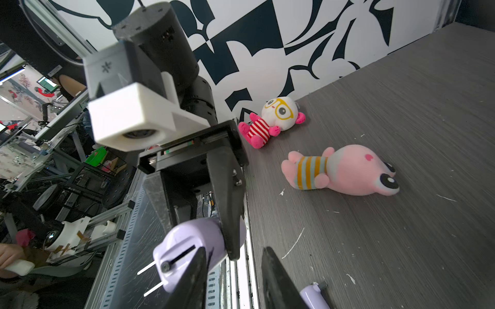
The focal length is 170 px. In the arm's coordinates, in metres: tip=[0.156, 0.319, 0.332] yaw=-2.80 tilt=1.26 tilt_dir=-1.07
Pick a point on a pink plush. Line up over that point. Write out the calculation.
Pink plush: at (351, 171)
Going straight down, the gripper lands at: (320, 307)
Offset right in the picture ≈ 0.121 m
Offset up in the picture ≈ 0.176 m
Picture right, in the arm's axes = (cos(yaw), sin(yaw)) = (cos(-2.80), sin(-2.80)) = (-0.942, -0.335)
Picture up, in the arm's axes = (-sin(yaw), cos(yaw)) = (0.335, -0.942)
Move = offset right × picture right + offset up × picture up = 0.121 × (-0.942, -0.335) + 0.176 × (0.335, -0.942) = (-0.055, -0.206) m
Goal = tip + move = (0.156, 0.319) + (-0.055, -0.206) = (0.101, 0.113) m
Distance to move = √((-0.055)² + (-0.206)²) = 0.213 m
Lined up before the move (within 0.02 m)? 0.213 ≥ 0.02, so no
